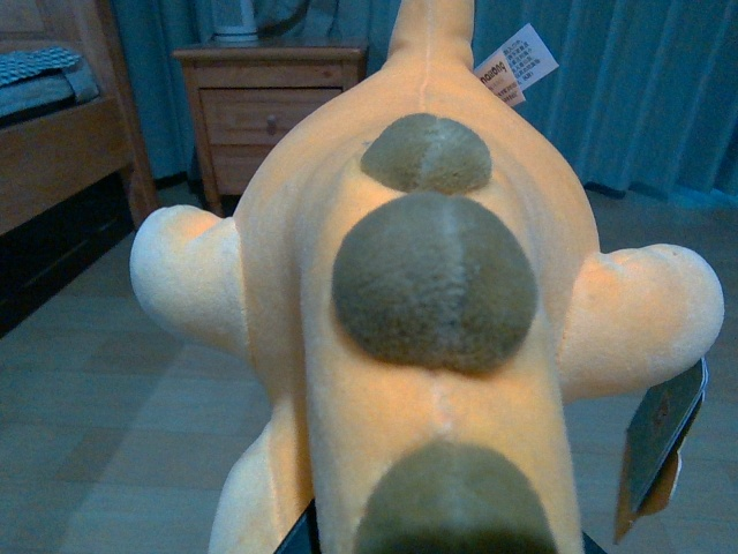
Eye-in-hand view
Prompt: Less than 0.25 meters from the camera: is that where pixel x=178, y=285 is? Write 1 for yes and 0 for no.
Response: 1

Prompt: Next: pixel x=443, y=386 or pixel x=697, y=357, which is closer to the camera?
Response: pixel x=443, y=386

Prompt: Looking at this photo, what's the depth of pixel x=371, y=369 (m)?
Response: 0.059

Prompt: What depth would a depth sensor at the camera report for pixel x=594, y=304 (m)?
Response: 0.116

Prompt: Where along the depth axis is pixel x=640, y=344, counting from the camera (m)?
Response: 0.116

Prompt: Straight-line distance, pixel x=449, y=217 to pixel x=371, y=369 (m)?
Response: 0.022

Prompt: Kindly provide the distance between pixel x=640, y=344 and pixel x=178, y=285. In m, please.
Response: 0.122

